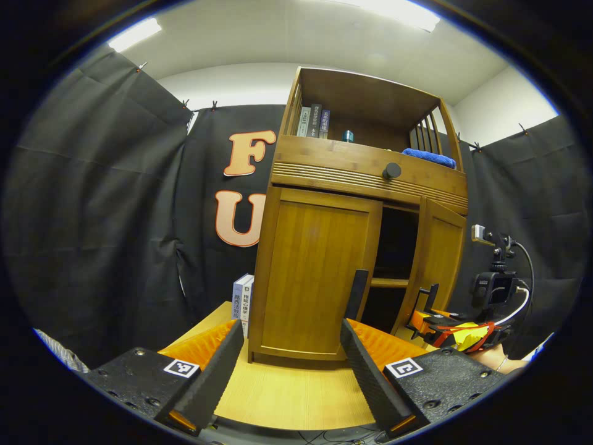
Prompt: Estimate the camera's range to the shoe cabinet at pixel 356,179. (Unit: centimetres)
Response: The depth is 45.1cm.

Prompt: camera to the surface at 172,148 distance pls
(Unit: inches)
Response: Around 35.8in.

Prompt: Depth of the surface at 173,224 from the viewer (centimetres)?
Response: The depth is 96.6cm.

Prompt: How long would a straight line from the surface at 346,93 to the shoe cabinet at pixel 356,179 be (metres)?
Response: That's roughly 0.549m.

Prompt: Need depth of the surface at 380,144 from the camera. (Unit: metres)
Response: Maybe 0.856m.

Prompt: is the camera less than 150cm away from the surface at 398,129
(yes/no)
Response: Yes

